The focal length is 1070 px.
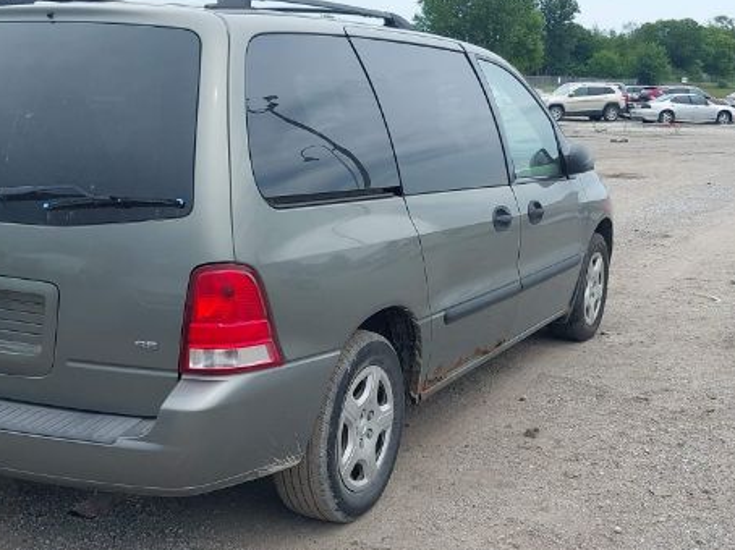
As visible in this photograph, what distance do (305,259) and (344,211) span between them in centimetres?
38

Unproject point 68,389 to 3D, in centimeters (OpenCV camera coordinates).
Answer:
(-99, 38, 353)

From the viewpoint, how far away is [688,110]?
45.5 m

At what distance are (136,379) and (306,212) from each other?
0.84 meters

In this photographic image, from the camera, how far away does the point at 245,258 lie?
346cm

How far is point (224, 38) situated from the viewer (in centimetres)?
370

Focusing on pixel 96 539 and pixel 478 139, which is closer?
pixel 96 539

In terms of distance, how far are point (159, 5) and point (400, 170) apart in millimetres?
1183

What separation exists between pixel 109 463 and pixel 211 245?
2.54ft

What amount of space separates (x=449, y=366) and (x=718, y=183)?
48.4 ft

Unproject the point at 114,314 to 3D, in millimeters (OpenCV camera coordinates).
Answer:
(-814, 129, 3433)

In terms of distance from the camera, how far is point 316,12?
4880 mm

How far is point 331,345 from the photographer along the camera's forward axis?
385cm

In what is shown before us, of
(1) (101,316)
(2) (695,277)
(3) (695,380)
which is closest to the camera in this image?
(1) (101,316)

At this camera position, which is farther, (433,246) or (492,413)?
(492,413)

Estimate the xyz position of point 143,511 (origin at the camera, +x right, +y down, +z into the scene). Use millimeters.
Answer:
(-898, 950, 4234)

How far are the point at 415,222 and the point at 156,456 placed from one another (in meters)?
1.59

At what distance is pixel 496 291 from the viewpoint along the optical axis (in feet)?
17.1

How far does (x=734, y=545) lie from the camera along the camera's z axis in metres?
4.05

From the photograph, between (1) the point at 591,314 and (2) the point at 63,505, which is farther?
(1) the point at 591,314

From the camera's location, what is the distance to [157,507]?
4285 mm

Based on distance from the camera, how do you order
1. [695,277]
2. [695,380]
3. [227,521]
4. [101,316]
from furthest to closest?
[695,277] → [695,380] → [227,521] → [101,316]

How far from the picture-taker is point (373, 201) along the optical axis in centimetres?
422
